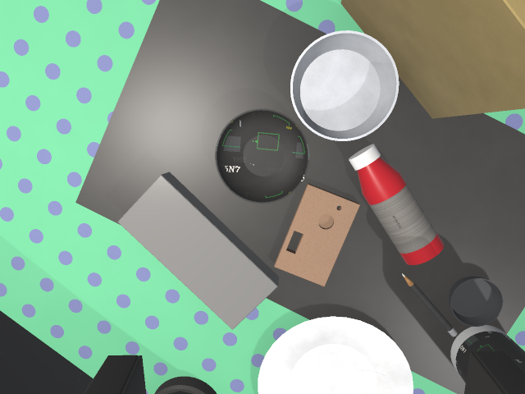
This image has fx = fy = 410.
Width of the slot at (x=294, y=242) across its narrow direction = 11 millimetres
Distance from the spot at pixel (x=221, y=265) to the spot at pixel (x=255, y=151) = 130 millimetres
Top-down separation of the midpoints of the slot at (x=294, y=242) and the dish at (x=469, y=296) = 207 millimetres
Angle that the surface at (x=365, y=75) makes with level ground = 0°
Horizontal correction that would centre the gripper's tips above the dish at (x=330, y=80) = 116 millimetres
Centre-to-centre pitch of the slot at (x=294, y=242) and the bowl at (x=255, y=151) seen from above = 101 millimetres
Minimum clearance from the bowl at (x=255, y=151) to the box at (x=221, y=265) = 38 millimetres
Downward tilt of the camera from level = 80°
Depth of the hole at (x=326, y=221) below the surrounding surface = 7 millimetres
